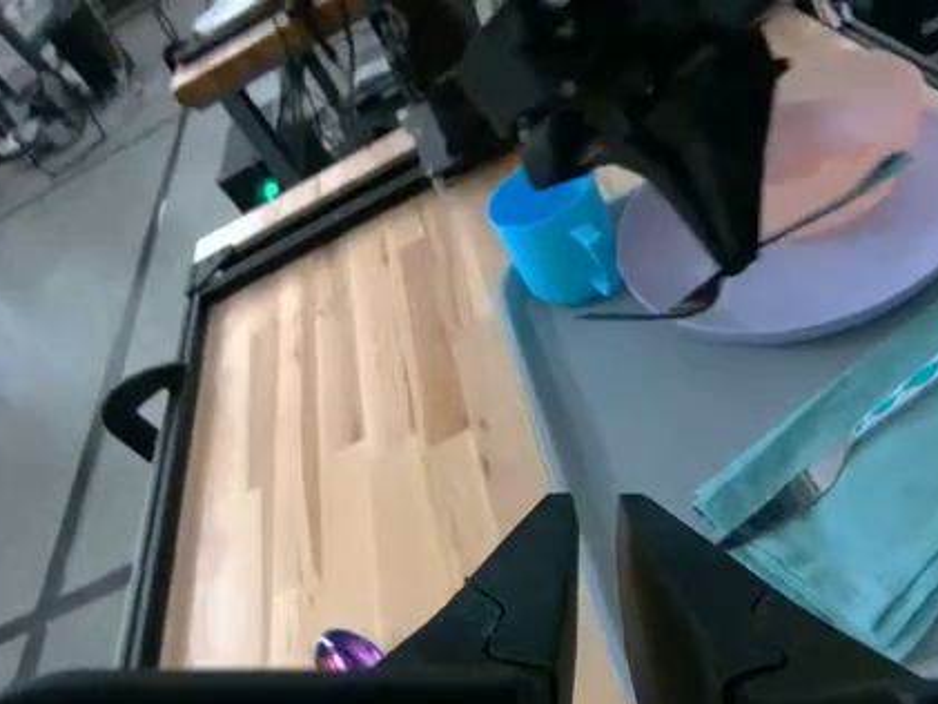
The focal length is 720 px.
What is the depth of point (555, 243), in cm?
52.3
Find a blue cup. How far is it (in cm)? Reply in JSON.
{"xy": [551, 223], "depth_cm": 51.1}
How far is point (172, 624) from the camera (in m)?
0.54
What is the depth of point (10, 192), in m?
4.68
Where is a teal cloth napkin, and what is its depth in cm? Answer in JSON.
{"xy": [870, 560], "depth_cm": 36.0}
